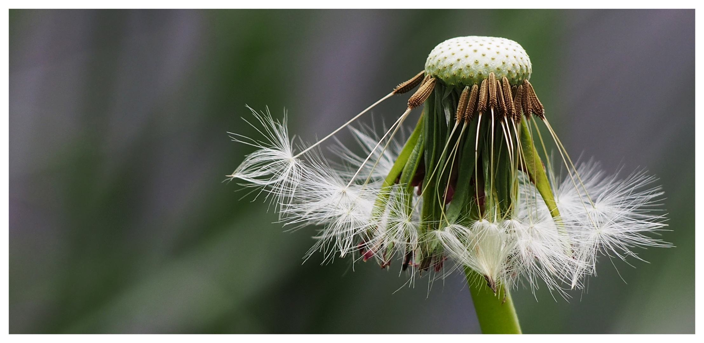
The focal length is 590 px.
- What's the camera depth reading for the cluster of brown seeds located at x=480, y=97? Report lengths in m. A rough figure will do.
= 0.05
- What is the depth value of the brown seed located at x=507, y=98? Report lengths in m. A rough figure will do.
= 0.05
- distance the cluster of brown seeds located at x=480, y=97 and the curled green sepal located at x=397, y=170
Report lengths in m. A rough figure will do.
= 0.01
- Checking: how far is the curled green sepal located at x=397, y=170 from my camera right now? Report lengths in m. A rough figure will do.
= 0.05
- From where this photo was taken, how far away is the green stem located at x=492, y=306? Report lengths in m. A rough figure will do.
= 0.06
